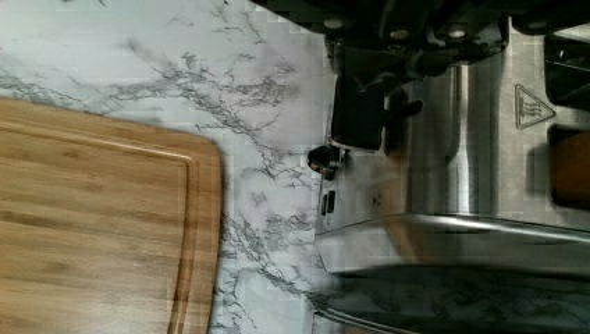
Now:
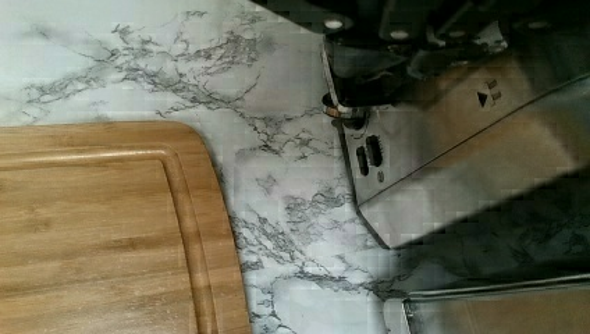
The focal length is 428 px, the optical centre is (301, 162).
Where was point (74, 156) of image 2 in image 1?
[129, 146]
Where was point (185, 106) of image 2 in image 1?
[217, 125]
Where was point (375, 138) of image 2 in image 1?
[333, 193]
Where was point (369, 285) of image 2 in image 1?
[309, 294]
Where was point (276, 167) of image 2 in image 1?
[269, 188]
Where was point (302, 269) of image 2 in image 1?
[264, 268]
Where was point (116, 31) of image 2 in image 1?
[184, 57]
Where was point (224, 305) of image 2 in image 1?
[199, 277]
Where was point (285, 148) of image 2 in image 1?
[281, 175]
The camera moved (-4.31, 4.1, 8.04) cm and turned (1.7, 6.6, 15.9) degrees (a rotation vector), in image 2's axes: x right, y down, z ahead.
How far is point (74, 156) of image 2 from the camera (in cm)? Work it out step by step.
Match in image 1: (129, 146)
Lens distortion: small
With the camera's turn undone = (129, 146) rotated by (-1.7, -6.6, -15.9) degrees = (73, 216)
Parallax in y = 216 - 156 = 60 px
Pixels from centre = 216 - 162 = 54 px
Depth = (focal length · move down - pixels from centre · move ahead) / parallax = (428 · 4.1 - 54 · 8.04) / 60 = (1754.8 - 434.16) / 60 = 1320.64 / 60 = 22.0 cm
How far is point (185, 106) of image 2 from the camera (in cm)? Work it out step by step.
Match in image 1: (217, 125)
Lens distortion: small
With the camera's turn undone = (217, 125) rotated by (-1.7, -6.6, -15.9) degrees = (160, 169)
Parallax in y = 169 - 106 = 63 px
Pixels from centre = 169 - 162 = 7 px
Depth = (focal length · move down - pixels from centre · move ahead) / parallax = (428 · 4.1 - 7 · 8.04) / 63 = (1754.8 - 56.28) / 63 = 1698.52 / 63 = 27.0 cm
